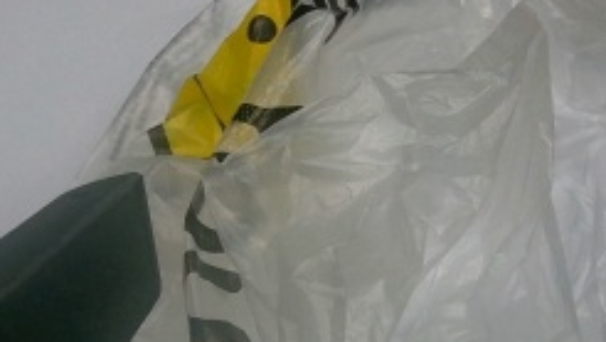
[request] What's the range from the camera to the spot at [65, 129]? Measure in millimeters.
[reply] 269 mm.
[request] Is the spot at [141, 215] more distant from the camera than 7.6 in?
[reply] No.
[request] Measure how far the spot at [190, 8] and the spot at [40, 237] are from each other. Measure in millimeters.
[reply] 315 mm.
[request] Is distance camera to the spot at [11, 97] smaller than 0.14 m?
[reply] No.
